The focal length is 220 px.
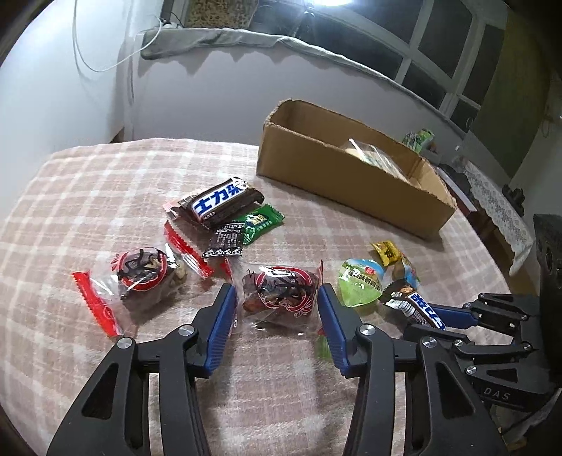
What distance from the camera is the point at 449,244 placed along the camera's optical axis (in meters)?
0.260

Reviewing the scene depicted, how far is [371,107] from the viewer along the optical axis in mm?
656

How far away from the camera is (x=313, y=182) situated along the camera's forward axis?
230 millimetres

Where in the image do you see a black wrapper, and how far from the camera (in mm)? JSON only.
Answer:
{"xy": [226, 240], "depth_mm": 157}

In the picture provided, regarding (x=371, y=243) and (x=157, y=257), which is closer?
(x=157, y=257)

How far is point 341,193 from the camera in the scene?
0.757 ft

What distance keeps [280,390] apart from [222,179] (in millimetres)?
202

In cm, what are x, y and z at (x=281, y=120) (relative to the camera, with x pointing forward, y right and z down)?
(28.6, 0.6, -16.5)

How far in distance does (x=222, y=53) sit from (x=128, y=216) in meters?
0.580

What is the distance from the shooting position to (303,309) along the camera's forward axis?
0.360ft

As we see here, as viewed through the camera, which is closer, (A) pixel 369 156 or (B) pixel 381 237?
(B) pixel 381 237

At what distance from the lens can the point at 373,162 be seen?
26.0 cm

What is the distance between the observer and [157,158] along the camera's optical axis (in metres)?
0.222

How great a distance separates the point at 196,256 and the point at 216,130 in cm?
62.4

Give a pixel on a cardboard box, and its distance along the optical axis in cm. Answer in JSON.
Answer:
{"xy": [351, 182], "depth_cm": 21.5}

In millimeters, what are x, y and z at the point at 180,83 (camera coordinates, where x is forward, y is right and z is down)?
(485, -291, -449)

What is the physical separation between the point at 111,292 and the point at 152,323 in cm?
3.3

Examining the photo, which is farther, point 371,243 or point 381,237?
point 381,237

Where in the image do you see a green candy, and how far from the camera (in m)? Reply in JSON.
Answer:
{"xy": [262, 220], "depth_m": 0.187}

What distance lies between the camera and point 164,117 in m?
0.552

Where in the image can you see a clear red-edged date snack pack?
[281,293]
